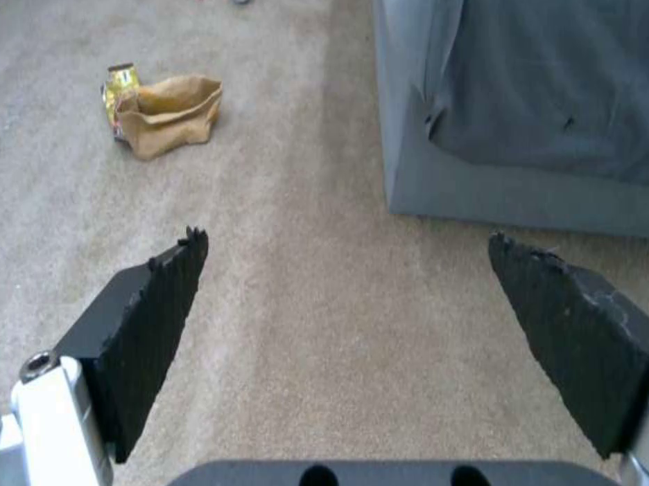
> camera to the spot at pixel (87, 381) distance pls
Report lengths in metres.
Around 0.065 m
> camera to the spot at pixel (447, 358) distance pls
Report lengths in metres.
Around 0.419 m
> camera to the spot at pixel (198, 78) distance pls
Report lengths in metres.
Around 0.633 m
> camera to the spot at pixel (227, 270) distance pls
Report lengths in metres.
Around 0.480 m
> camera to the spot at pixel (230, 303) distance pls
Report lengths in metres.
Around 0.452 m
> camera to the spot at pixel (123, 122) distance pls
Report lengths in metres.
Around 0.566 m
